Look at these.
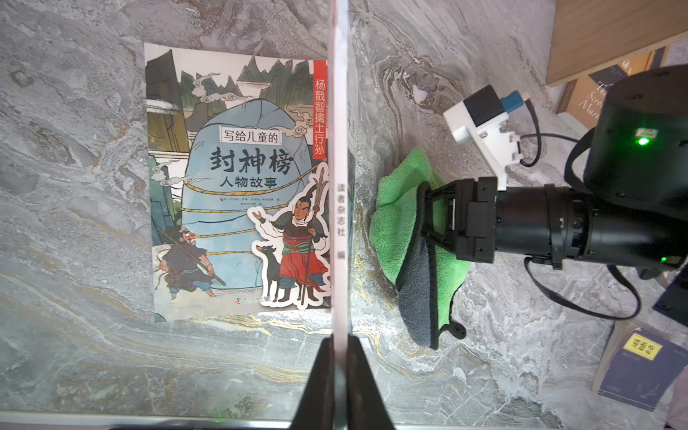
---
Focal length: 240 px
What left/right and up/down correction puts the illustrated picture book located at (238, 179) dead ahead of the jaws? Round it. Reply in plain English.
Correction is 11cm left and 0cm up.
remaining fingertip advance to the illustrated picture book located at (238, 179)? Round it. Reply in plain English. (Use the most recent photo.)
17cm or so.
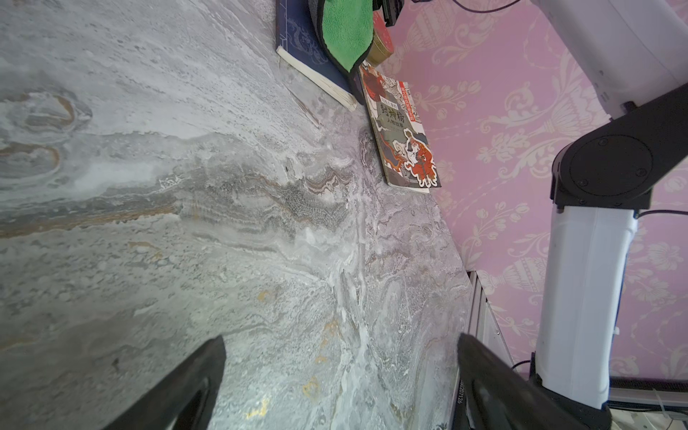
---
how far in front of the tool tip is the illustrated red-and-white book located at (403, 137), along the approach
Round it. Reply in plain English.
About 40cm along the axis.
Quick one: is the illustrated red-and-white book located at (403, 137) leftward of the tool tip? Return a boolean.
False
